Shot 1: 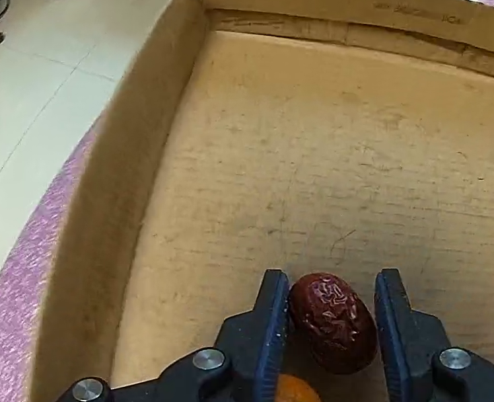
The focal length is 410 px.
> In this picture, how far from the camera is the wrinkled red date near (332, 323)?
4.3 inches.
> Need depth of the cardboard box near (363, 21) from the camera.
6.5 inches.
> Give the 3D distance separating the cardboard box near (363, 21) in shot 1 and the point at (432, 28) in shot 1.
1.3 inches.
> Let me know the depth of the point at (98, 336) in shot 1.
4.8 inches.
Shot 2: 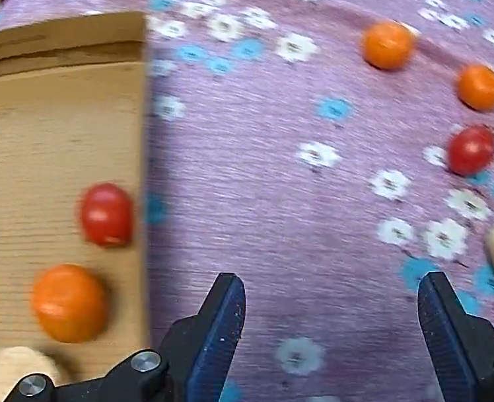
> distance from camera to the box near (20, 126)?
9.3 inches.
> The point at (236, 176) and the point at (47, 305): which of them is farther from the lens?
The point at (236, 176).
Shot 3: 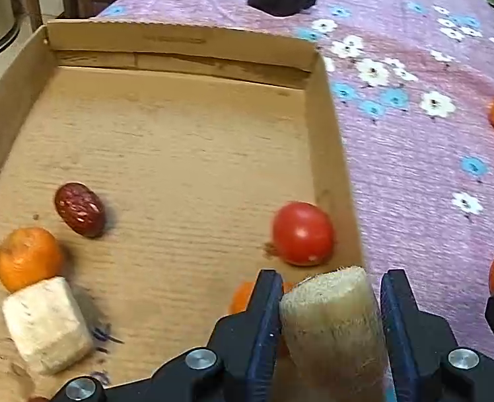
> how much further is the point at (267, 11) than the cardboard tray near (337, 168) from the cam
5.9 inches.
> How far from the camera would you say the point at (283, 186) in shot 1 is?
5.9 inches.
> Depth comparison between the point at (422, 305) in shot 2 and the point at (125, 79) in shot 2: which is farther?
The point at (125, 79) in shot 2.
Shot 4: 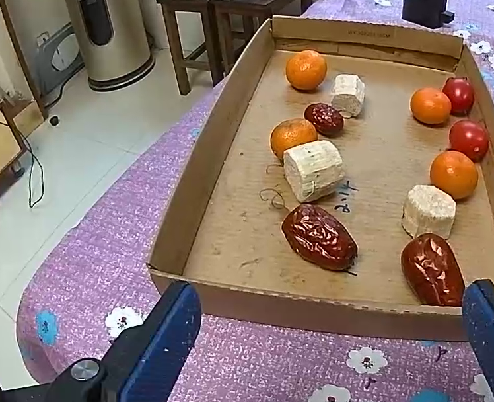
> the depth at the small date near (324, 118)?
11.6 inches.
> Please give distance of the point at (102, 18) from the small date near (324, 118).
70.7 inches.
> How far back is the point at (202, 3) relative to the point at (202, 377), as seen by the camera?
47.7 inches.
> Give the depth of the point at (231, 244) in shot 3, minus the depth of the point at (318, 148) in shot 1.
2.0 inches.
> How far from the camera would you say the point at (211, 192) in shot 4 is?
10.8 inches.
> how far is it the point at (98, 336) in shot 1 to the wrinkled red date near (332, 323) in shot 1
2.9 inches.
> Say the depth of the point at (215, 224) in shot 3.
8.4 inches.
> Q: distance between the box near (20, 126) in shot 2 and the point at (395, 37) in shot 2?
10.2 inches.
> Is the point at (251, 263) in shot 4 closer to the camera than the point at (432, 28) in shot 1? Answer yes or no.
No.
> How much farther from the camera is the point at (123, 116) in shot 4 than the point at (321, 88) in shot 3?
60.4 inches.
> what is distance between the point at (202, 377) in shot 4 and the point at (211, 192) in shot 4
4.9 inches.
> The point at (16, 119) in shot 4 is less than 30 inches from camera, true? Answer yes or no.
No.
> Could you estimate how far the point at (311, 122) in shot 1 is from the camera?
6.4 inches.
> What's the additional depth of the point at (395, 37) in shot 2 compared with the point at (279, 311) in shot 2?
2.6 inches.
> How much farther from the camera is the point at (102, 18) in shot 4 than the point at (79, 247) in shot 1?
63.1 inches.
